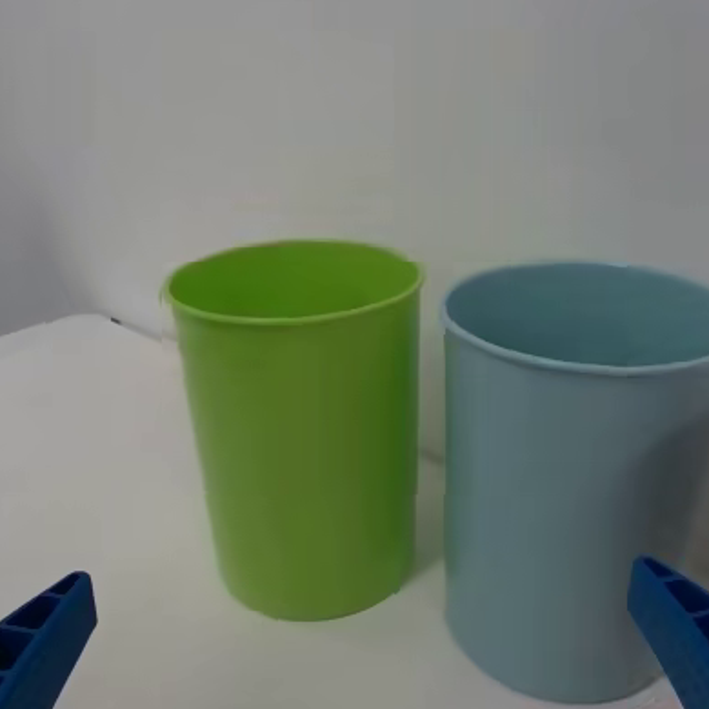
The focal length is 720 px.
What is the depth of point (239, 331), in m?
0.389
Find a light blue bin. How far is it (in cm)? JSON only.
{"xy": [577, 526], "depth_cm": 35.9}
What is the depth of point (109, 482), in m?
0.646
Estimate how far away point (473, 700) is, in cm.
42.3
